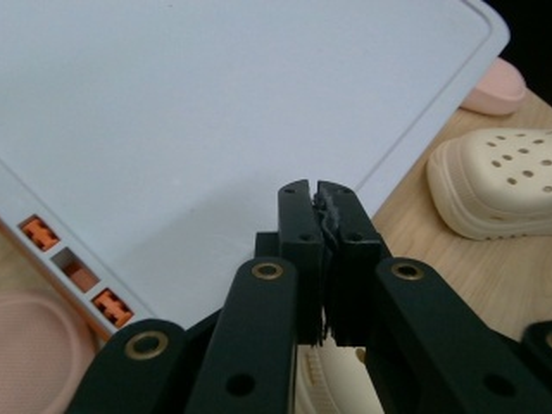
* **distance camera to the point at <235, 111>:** 12.9 cm
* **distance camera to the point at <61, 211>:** 9.7 cm
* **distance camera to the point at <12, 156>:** 10.0 cm
